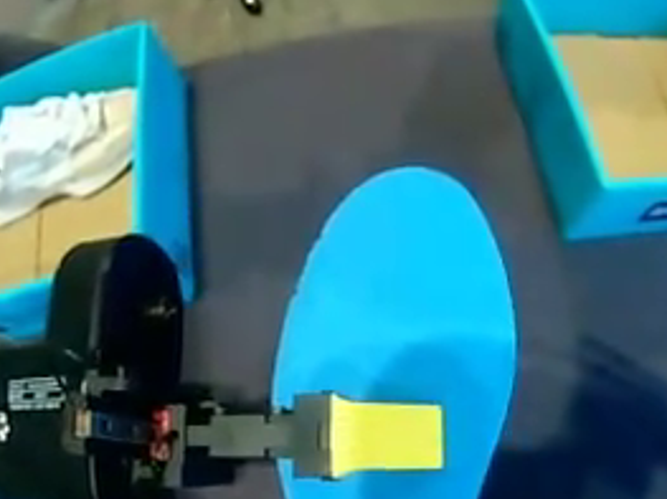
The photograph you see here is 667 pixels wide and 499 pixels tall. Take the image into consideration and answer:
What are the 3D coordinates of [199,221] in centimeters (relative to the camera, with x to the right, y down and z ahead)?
(-15.5, -3.6, 60.9)

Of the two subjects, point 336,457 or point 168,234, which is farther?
point 168,234

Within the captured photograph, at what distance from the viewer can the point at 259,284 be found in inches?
22.64

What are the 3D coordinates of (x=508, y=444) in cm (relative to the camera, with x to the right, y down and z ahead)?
(17.8, 19.1, 49.1)

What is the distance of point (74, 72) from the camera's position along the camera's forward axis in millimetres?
572

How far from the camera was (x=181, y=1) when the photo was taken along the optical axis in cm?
180.0

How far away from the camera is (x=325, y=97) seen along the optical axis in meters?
0.646

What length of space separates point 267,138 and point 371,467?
527mm

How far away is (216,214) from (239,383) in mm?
198

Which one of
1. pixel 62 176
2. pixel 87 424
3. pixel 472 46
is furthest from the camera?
pixel 472 46

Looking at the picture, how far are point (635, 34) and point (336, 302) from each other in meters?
0.689

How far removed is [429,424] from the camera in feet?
0.558

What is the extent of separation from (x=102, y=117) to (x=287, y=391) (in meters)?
0.517

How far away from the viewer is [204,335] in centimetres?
56.4

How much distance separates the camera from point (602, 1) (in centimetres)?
57.1

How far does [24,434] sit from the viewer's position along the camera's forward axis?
16.4 centimetres

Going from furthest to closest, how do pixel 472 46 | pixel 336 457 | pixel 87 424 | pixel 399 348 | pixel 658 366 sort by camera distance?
pixel 472 46 → pixel 658 366 → pixel 399 348 → pixel 336 457 → pixel 87 424

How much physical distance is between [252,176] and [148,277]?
16.58 inches

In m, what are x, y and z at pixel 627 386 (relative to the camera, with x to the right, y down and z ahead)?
(0.315, 0.132, 0.495)

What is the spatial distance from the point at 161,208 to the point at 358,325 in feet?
1.228

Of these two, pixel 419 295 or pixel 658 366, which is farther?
pixel 658 366

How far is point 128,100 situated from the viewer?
598mm

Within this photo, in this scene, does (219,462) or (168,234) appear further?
(168,234)
